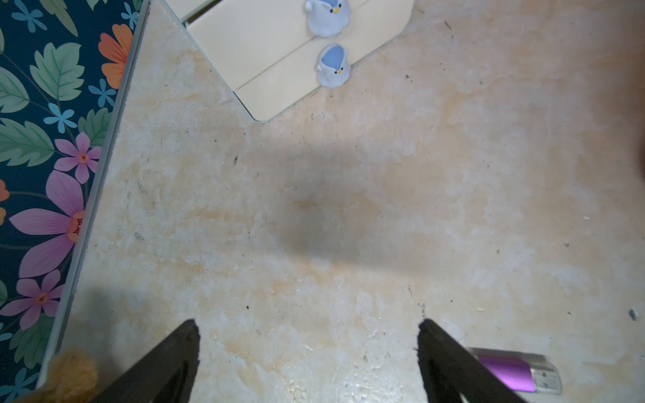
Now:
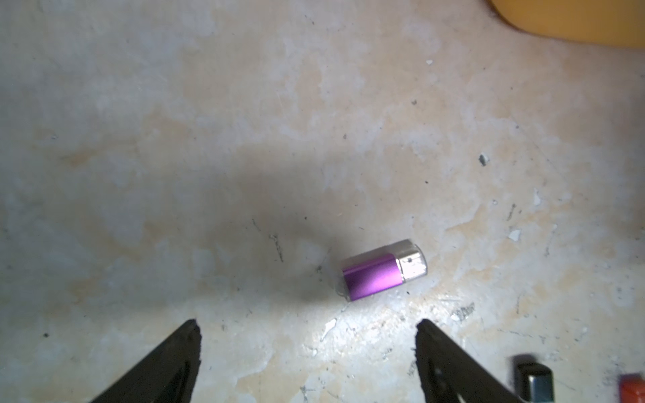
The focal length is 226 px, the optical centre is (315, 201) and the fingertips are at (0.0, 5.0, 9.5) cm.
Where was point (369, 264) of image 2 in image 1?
[502, 361]
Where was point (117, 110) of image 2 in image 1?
[337, 184]
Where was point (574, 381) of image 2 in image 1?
out of view
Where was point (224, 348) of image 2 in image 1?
[360, 375]
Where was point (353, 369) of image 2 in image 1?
out of view
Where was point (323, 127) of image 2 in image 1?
[480, 239]
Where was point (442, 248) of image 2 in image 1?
[578, 378]
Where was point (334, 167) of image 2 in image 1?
[483, 271]
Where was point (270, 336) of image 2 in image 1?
[400, 382]
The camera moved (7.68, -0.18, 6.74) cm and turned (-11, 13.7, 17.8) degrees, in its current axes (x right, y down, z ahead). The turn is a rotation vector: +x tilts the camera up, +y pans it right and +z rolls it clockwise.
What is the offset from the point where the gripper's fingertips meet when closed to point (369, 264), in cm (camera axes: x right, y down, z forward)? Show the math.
Match in image 1: (502, 361)
Lens distortion: small
Without the rotation = (502, 361) rotated by (11, -13.7, -17.8) degrees = (439, 244)
Disparity in x = 439 - 369 = 70 px
Pixels from centre = 439 - 315 = 124 px
Depth = (focal length × move right - pixels from centre × move ahead) / disparity = (226 × 7.68 - 124 × 6.74) / 70 = (1735.68 - 835.76) / 70 = 899.92 / 70 = 12.9 cm
Right of the camera ≈ 3.1 cm
Down from the camera ≈ 3.3 cm
From the fingertips = (right, down, depth) - fingertips = (3.1, 3.3, 12.9) - (0.0, 5.0, 9.5) = (3.1, -1.7, 3.4) cm
Would closing now pinch that exact spot? no
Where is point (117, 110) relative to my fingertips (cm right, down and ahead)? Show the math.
Match in image 1: (337, 184)
Lens distortion: small
Without the rotation = (337, 184) rotated by (11, -13.7, -17.8) degrees = (270, 142)
Disparity in x = 270 - 117 = 153 px
Pixels from centre = 270 - 315 = -45 px
Depth = (focal length × move right - pixels from centre × move ahead) / disparity = (226 × 7.68 - (-45) × 6.74) / 153 = (1735.68 - (-303.3)) / 153 = 2038.98 / 153 = 13.3 cm
Right of the camera ≈ -11.7 cm
Down from the camera ≈ -5.1 cm
From the fingertips = (right, down, depth) - fingertips = (-11.7, -5.1, 13.3) - (0.0, 5.0, 9.5) = (-11.7, -10.1, 3.8) cm
Would closing now pinch that exact spot? no
